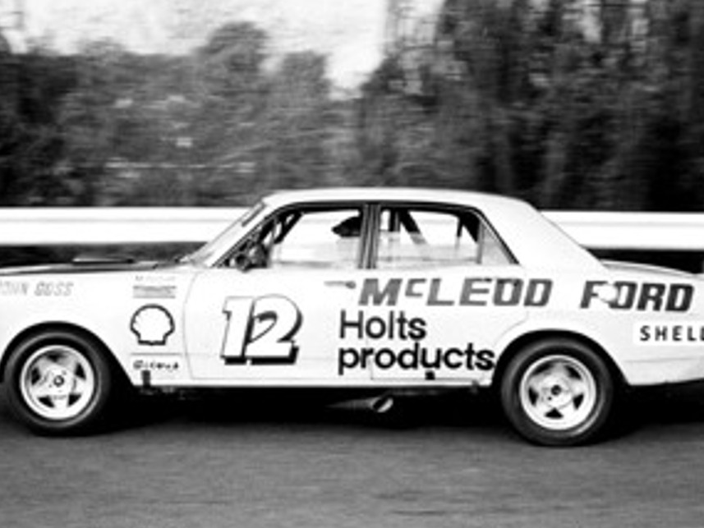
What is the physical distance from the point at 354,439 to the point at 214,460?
33.6 inches

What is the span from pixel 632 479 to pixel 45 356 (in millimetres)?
3182

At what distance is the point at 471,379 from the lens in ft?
26.1

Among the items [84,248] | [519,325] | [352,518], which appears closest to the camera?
[352,518]

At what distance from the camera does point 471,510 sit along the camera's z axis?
674 cm

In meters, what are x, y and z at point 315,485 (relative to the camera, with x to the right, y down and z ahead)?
(-0.17, 1.05, 7.17)

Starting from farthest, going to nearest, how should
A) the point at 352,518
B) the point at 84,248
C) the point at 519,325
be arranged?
the point at 84,248
the point at 519,325
the point at 352,518

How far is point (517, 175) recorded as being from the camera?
13.5 metres

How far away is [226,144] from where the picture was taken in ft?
46.1

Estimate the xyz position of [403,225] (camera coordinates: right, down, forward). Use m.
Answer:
(0.28, -0.21, 8.13)

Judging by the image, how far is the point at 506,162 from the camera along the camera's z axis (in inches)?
530

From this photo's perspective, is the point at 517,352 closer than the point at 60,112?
Yes

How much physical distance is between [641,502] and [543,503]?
447mm

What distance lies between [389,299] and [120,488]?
176 centimetres

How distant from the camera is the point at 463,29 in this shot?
1362 cm

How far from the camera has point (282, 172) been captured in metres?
13.9

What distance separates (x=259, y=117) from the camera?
14165 millimetres

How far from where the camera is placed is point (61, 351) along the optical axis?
816cm

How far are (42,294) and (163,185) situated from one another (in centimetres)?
590

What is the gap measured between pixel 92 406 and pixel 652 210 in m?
6.71

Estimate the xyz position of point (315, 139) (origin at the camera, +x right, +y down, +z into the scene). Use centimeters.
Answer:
(-34, -116, 1403)

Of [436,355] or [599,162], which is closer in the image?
[436,355]

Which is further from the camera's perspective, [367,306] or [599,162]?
[599,162]
